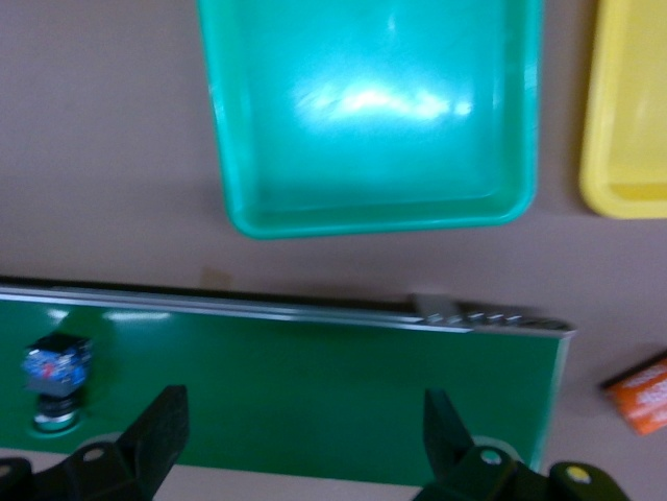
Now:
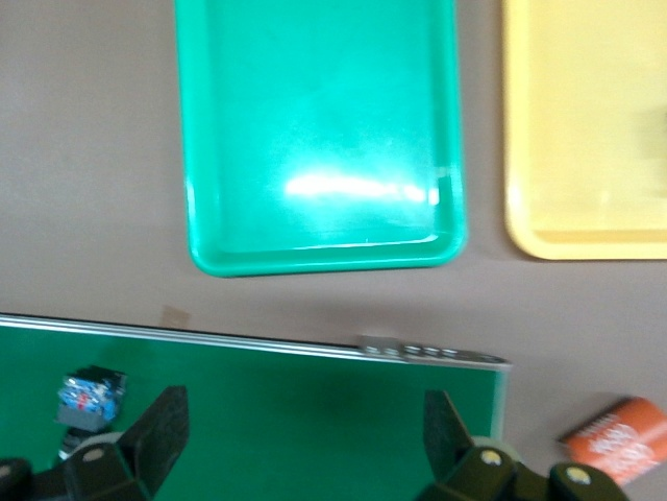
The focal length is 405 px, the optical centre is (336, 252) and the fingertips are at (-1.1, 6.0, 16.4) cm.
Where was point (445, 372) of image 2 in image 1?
[507, 339]
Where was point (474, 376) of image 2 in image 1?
[537, 342]
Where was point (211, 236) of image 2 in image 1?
[248, 195]
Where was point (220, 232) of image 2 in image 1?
[257, 190]
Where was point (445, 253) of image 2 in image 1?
[509, 212]
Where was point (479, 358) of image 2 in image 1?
[543, 325]
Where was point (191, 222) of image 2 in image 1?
[228, 182]
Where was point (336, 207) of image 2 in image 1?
[385, 159]
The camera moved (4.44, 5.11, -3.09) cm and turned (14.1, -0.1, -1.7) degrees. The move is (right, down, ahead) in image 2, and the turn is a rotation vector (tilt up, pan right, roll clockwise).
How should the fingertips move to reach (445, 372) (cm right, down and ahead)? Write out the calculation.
Match in image 1: (507, 339)
Lens distortion: small
Corrected for the turn = (507, 339) rotated by (-14.1, 0.1, 1.7) degrees = (519, 457)
Disparity in y = 457 - 372 = 85 px
Pixels from centre = 457 - 252 = 205 px
Depth = (focal length * move down - pixels from centre * move ahead) / disparity = (405 * 5.11 - 205 * (-3.09)) / 85 = (2069.55 - (-633.45)) / 85 = 2703 / 85 = 31.8 cm
Right of the camera = (x - centre x) * depth / focal length = (445 - 336) * 31.8 / 405 = 8.6 cm
Down from the camera = (y - centre y) * depth / focal length = (372 - 252) * 31.8 / 405 = 9.4 cm
From the fingertips = (right, down, depth) - fingertips = (8.6, 9.4, 31.8) - (-1.1, 6.0, 16.4) = (9.7, 3.4, 15.4) cm
Between the fingers? no
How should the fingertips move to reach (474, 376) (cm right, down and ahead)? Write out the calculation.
Match in image 1: (537, 342)
Lens distortion: small
Corrected for the turn = (537, 342) rotated by (-14.1, 0.1, 1.7) degrees = (552, 462)
Disparity in y = 462 - 376 = 86 px
Pixels from centre = 462 - 252 = 210 px
Depth = (focal length * move down - pixels from centre * move ahead) / disparity = (405 * 5.11 - 210 * (-3.09)) / 86 = (2069.55 - (-648.9)) / 86 = 2718.45 / 86 = 31.6 cm
Right of the camera = (x - centre x) * depth / focal length = (474 - 336) * 31.6 / 405 = 10.8 cm
Down from the camera = (y - centre y) * depth / focal length = (376 - 252) * 31.6 / 405 = 9.7 cm
From the fingertips = (right, down, depth) - fingertips = (10.8, 9.7, 31.6) - (-1.1, 6.0, 16.4) = (11.9, 3.7, 15.2) cm
Between the fingers? no
